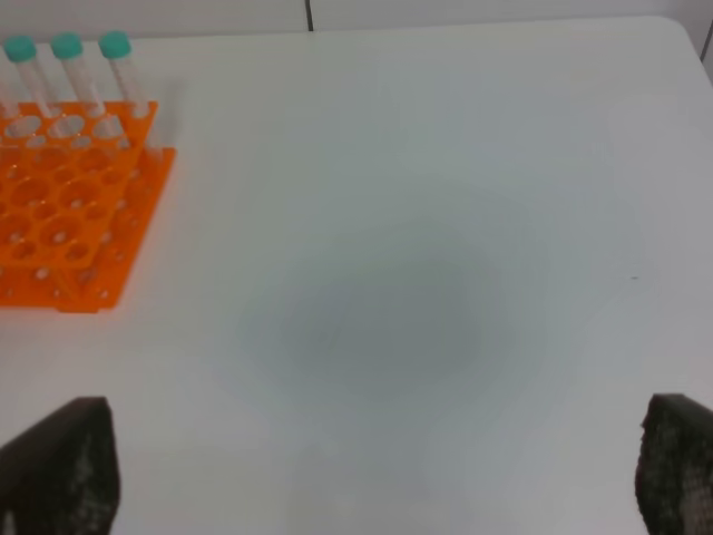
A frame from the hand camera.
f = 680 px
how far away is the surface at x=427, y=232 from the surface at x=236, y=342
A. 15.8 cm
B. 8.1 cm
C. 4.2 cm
A
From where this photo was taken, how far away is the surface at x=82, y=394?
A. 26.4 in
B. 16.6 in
B
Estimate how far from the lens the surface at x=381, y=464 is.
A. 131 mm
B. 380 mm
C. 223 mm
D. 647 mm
B
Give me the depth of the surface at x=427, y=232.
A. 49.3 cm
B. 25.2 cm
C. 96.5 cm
A
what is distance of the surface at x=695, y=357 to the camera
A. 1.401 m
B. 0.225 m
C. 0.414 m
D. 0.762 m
C
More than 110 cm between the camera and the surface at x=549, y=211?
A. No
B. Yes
A
